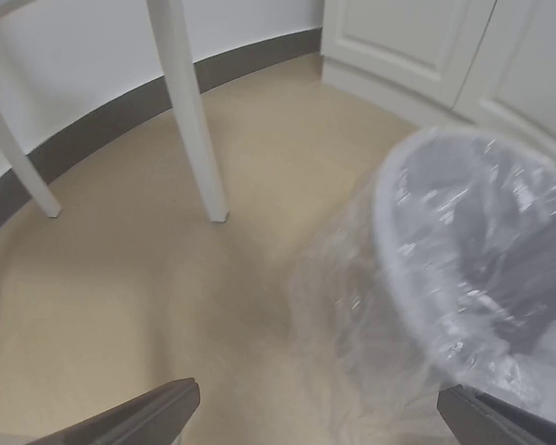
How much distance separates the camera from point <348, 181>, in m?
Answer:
Approximately 0.491 m.
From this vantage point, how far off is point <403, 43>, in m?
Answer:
Approximately 0.514 m.
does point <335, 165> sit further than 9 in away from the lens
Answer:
Yes.
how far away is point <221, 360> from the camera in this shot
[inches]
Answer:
Approximately 11.8 in.
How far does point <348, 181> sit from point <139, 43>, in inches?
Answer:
Approximately 22.8 in.
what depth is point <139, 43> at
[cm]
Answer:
Approximately 53.6 cm.
